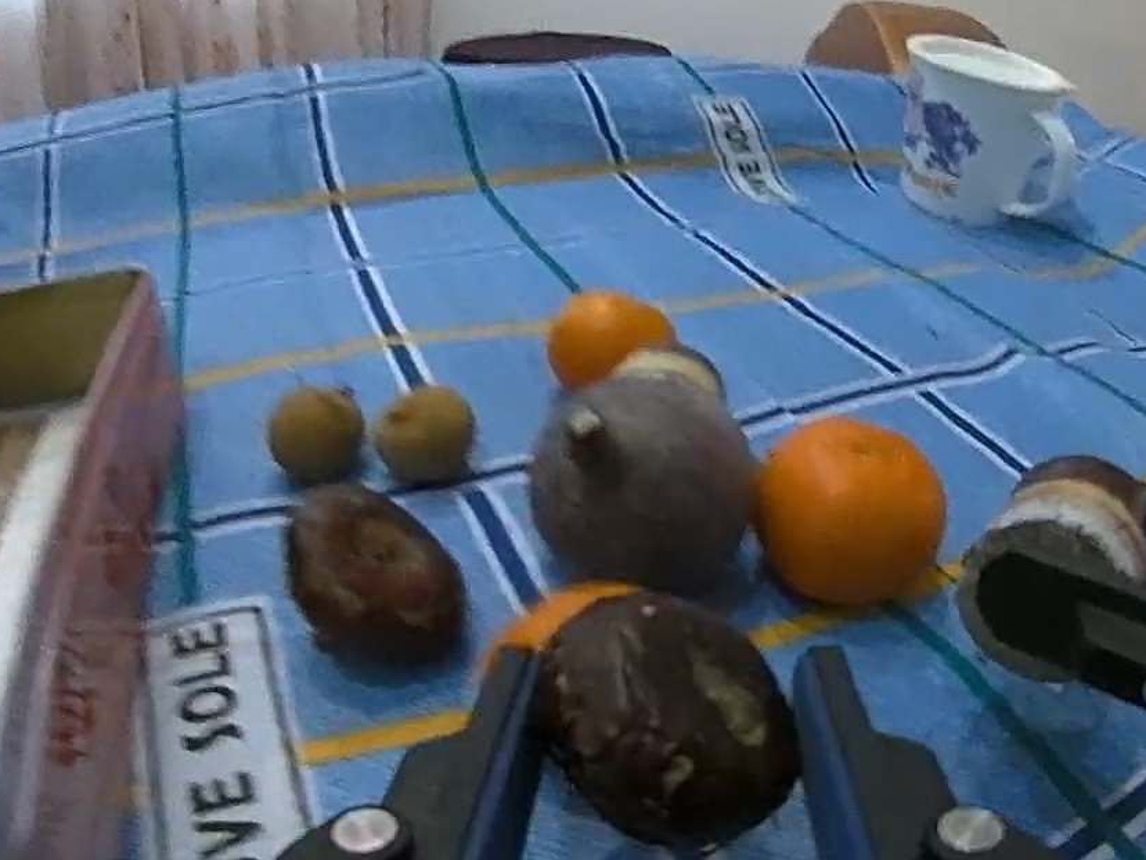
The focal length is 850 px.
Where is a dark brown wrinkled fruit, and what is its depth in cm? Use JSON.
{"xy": [673, 716], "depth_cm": 9.9}
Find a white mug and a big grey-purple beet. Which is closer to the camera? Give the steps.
White mug: at (977, 147), depth ≈ 43.5 cm
Big grey-purple beet: at (641, 479), depth ≈ 17.0 cm
Compare the depths: 17.0 < 43.5
Closer to the camera: big grey-purple beet
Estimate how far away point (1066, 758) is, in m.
0.158
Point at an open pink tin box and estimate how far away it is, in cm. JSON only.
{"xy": [40, 618], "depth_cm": 11.2}
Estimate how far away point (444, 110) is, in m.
0.418
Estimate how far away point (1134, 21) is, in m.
2.155
